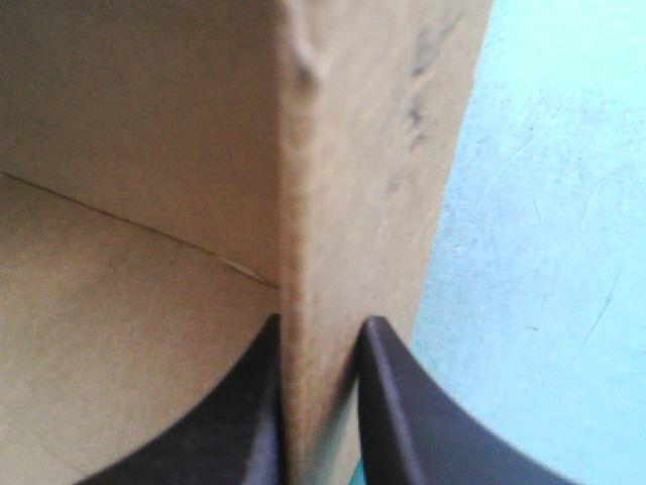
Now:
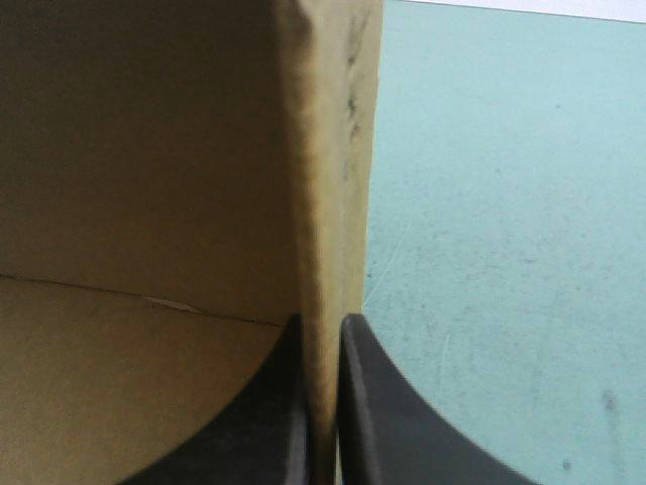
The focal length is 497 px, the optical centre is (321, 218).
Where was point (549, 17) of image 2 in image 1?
out of view
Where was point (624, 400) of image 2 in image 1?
out of view
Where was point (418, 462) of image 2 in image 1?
on the gripper
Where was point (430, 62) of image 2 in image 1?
out of view
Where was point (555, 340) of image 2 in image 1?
out of view
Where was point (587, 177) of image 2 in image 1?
out of view
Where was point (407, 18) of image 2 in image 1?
out of view
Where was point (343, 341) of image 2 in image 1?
on the gripper
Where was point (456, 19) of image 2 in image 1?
out of view
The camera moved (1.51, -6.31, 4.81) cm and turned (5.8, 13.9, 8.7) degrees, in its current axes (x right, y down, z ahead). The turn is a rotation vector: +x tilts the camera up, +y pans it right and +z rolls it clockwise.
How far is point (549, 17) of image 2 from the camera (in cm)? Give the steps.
Same point in image 1: out of view, so can't triangulate
Depth by eye ≈ 45.6 cm
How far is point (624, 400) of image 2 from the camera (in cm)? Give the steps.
Same point in image 1: out of view, so can't triangulate
Depth by eye ≈ 22.3 cm
